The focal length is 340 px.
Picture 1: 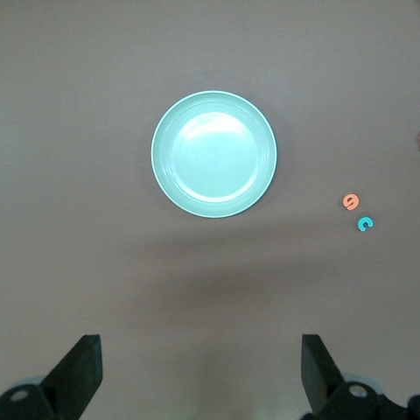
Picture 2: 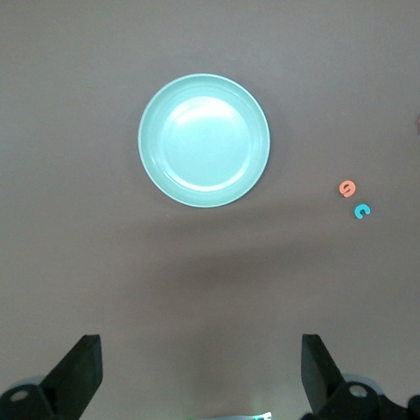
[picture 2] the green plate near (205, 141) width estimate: 199 mm
